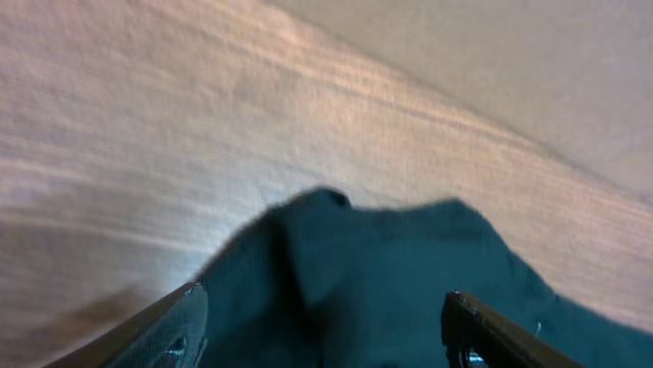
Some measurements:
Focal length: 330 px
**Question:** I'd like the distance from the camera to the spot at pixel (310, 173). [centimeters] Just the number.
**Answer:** 18.9

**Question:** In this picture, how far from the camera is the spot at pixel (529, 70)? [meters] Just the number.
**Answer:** 0.241

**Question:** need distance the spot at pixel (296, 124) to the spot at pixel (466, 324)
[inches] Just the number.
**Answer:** 5.7

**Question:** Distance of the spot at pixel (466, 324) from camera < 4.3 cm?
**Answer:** nope

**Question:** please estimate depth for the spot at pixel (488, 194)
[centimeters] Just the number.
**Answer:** 25.4

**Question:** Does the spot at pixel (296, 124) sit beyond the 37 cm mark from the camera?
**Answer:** nope

